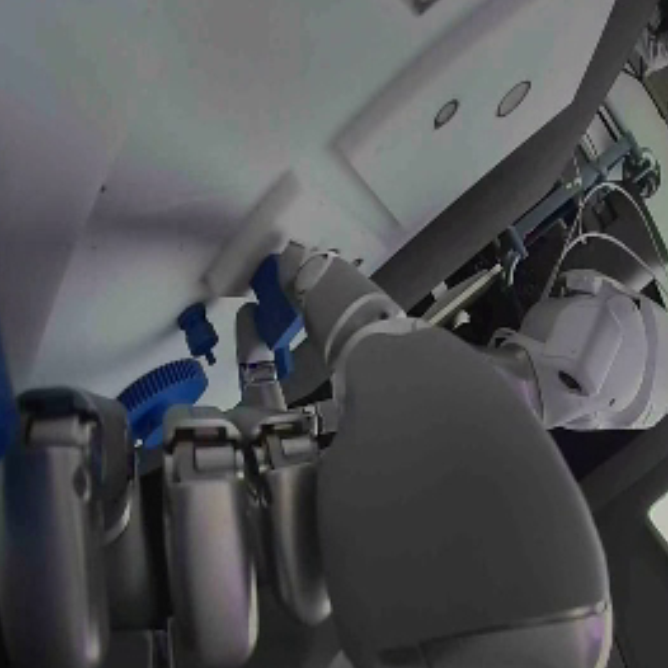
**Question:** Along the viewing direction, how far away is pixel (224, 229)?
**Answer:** 11.7 cm

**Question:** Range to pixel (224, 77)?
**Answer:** 6.7 cm

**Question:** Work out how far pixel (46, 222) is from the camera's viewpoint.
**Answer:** 5.5 cm

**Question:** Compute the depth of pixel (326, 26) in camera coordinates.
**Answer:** 7.3 cm

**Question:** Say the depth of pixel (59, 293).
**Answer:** 7.5 cm

